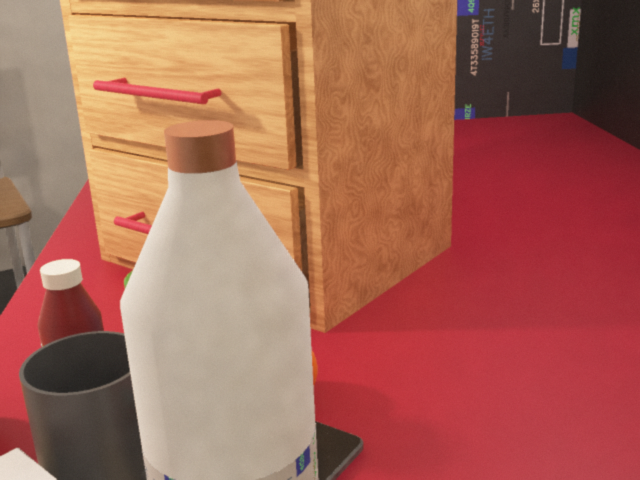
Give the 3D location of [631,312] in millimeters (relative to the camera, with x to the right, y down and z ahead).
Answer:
(330, 77, 813)

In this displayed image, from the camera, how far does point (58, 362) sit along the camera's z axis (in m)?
0.58

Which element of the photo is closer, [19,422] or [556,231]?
[19,422]

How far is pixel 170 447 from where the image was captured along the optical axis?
350 millimetres

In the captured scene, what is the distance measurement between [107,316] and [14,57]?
2.09 meters

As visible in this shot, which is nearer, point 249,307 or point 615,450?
point 249,307

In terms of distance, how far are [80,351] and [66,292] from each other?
0.160ft

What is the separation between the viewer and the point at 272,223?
0.78 metres

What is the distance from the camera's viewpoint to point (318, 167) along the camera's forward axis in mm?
733

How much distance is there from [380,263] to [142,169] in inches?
11.46

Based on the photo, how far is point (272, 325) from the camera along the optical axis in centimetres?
33.3

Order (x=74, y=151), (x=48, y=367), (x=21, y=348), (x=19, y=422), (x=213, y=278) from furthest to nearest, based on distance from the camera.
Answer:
(x=74, y=151) → (x=21, y=348) → (x=19, y=422) → (x=48, y=367) → (x=213, y=278)

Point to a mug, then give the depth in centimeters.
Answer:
(86, 418), 51.5 centimeters

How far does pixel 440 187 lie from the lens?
3.097ft

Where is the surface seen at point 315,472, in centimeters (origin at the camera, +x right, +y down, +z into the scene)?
(-0.2, 11.9, 39.2)

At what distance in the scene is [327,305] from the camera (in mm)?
793

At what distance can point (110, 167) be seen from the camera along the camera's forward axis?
2.991ft

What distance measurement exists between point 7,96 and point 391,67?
2.22 m
